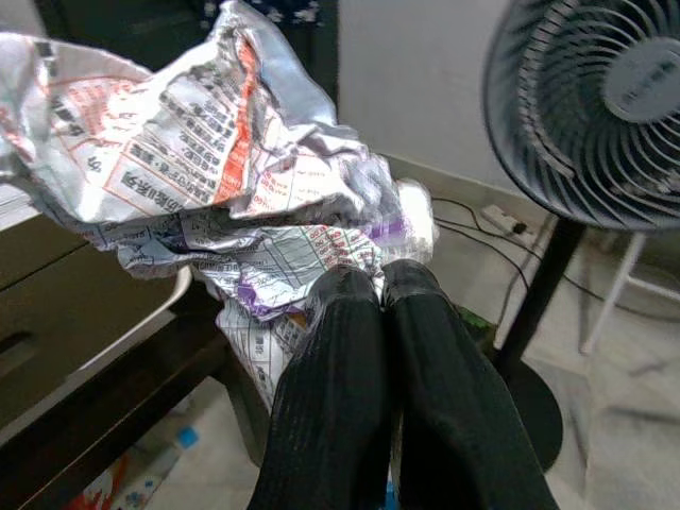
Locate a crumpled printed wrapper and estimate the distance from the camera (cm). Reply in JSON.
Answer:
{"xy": [211, 160], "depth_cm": 9.9}

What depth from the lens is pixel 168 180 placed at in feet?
0.302

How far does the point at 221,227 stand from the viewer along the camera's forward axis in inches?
4.09

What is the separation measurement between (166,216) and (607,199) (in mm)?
413

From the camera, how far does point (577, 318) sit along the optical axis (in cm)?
103.3

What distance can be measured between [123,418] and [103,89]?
0.404 metres

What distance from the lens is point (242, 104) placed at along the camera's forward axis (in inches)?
4.25

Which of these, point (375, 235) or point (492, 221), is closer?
point (375, 235)

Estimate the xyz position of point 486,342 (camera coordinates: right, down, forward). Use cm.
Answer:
(27.1, 16.9, 80.1)

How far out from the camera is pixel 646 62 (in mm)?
335

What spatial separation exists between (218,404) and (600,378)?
80.8 cm

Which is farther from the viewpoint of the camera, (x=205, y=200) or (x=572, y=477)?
(x=572, y=477)

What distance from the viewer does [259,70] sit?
119mm

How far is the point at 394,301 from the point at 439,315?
10 mm

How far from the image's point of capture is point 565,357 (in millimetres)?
954

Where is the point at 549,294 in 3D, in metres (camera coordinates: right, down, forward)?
(0.314, 0.064, 0.646)

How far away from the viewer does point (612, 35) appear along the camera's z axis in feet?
1.138
